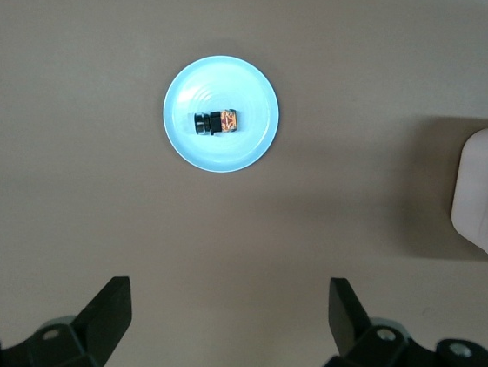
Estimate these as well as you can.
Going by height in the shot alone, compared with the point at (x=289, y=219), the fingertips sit lower.
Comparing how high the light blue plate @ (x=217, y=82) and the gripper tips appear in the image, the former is higher.
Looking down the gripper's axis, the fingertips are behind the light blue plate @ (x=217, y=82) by 39.7 centimeters.
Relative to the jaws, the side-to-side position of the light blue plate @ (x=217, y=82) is 4.6 centimeters to the left.
